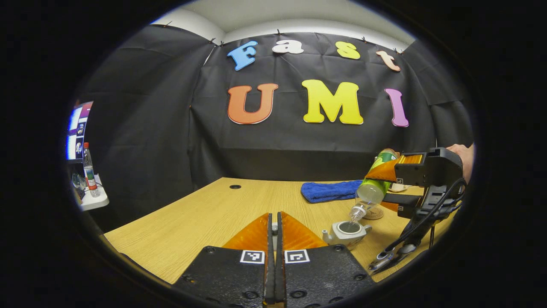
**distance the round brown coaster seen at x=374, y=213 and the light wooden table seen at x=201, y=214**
Approximately 482mm.

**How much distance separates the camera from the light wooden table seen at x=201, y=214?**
Approximately 300mm.

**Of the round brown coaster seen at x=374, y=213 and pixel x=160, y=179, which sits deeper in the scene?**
Pixel x=160, y=179.

